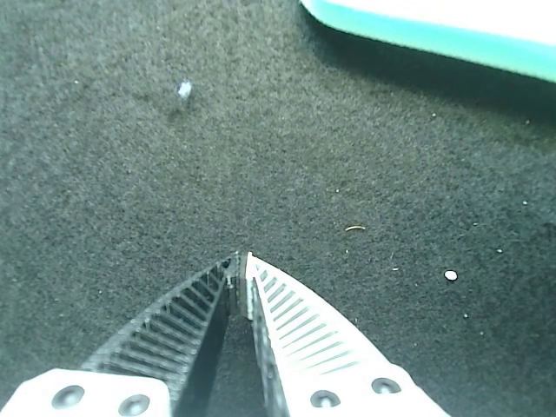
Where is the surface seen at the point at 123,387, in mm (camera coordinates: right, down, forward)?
(-26, 33, 71)

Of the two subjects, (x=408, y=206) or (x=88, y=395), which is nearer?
(x=88, y=395)

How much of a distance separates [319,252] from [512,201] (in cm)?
6.4

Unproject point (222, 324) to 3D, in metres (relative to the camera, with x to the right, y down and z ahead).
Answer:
(-0.013, 0.035, 0.113)

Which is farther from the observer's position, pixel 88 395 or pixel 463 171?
pixel 463 171

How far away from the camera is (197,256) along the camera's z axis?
0.433ft

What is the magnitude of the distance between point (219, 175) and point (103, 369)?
7.0 centimetres

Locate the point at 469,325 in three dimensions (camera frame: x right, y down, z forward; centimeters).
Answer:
(6.4, 4.0, 12.7)

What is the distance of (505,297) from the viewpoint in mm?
127

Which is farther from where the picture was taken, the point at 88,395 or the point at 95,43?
the point at 95,43

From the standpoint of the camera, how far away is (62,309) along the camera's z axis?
13.4 centimetres

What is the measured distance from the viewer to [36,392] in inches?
2.74

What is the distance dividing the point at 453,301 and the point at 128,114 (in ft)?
0.407

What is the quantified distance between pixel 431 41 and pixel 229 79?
6.7cm

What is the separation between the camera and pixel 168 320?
9.6cm

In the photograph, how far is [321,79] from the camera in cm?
13.2

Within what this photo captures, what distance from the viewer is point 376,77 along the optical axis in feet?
0.430

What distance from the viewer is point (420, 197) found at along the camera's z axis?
0.129 meters

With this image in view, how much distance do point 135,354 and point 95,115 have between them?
0.281 ft

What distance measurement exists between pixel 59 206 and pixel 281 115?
0.267 ft

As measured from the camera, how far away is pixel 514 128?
0.421 feet
